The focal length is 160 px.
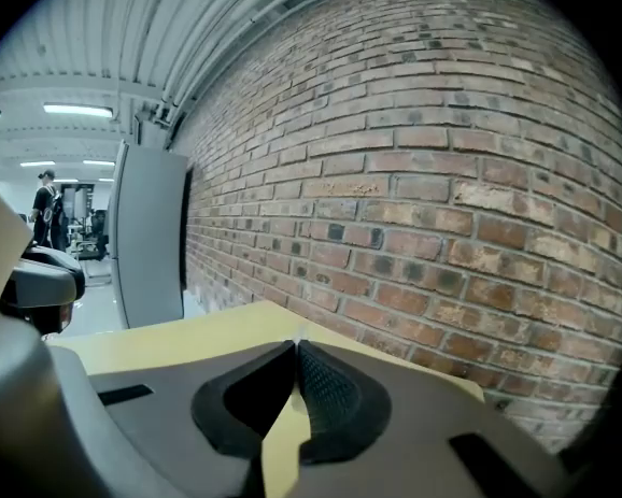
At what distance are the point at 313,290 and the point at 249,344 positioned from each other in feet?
0.737

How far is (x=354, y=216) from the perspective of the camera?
0.383 m

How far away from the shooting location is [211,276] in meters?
0.854

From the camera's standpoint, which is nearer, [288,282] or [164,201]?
[288,282]

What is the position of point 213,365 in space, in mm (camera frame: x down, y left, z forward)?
(54, 45, 57)

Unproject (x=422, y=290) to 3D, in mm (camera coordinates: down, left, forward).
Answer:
(83, -232, 298)

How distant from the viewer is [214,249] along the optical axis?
0.815 m

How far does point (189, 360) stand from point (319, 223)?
418 millimetres

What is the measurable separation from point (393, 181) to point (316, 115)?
0.327 metres

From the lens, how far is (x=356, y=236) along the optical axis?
38.0 cm

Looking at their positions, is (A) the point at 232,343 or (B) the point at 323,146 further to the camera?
(B) the point at 323,146

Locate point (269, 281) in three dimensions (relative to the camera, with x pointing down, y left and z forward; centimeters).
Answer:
(11.4, 14.6, 55.3)

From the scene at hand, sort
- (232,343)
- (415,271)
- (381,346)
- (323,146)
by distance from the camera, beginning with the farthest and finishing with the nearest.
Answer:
(323,146) → (381,346) → (415,271) → (232,343)

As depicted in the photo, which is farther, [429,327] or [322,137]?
[322,137]

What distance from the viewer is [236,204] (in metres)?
0.681

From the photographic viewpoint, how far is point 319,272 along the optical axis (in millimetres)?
439

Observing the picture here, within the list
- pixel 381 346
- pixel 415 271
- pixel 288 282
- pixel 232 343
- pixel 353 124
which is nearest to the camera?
pixel 232 343

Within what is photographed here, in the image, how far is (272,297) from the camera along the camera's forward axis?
0.543 m

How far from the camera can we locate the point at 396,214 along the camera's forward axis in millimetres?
330

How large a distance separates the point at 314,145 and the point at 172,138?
3.495 meters

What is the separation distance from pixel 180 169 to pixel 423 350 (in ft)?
5.664

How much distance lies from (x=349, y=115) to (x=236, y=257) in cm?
66.9

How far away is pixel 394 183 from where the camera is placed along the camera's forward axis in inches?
12.95
